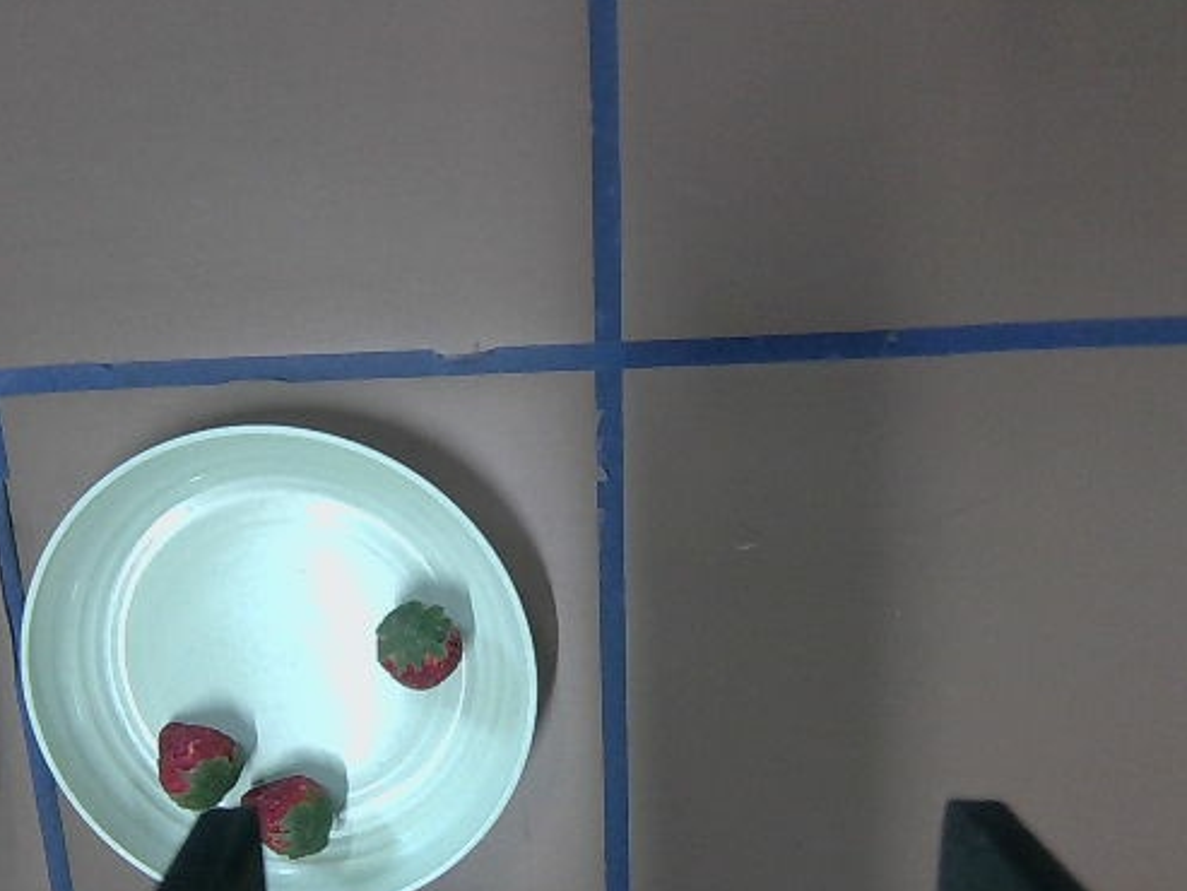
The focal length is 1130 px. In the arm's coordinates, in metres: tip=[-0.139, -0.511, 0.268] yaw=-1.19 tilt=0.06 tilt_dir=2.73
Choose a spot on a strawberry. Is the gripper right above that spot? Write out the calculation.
Strawberry: at (415, 636)
Spot straight below the gripper: (593, 490)
Gap right in the picture ~ -0.064 m
Gap up in the picture ~ -0.049 m
Picture right, in the arm's axes = (cos(yaw), sin(yaw)) = (cos(-1.19), sin(-1.19)) = (0.372, -0.928)
Picture up, in the arm's axes = (-sin(yaw), cos(yaw)) = (0.928, 0.372)
Move = gap right * picture right + gap up * picture up = -0.064 * (0.372, -0.928) + (-0.049) * (0.928, 0.372) = (-0.069, 0.041) m
Goal = tip + move = (-0.139, -0.511) + (-0.069, 0.041) = (-0.208, -0.470) m
Distance to move = sqrt((-0.069)**2 + 0.041**2) = 0.080 m
Lined up (within 0.02 m)? 0.080 >= 0.02, so no
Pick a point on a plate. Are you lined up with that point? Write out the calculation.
Plate: at (217, 583)
Spot straight below the gripper: (593, 490)
Gap right in the picture ~ -0.143 m
Gap up in the picture ~ -0.035 m
Picture right, in the arm's axes = (cos(yaw), sin(yaw)) = (cos(-1.19), sin(-1.19)) = (0.372, -0.928)
Picture up, in the arm's axes = (-sin(yaw), cos(yaw)) = (0.928, 0.372)
Move = gap right * picture right + gap up * picture up = -0.143 * (0.372, -0.928) + (-0.035) * (0.928, 0.372) = (-0.086, 0.120) m
Goal = tip + move = (-0.139, -0.511) + (-0.086, 0.120) = (-0.225, -0.391) m
Distance to move = sqrt((-0.086)**2 + 0.120**2) = 0.148 m
Lined up (within 0.02 m)? 0.148 >= 0.02, so no
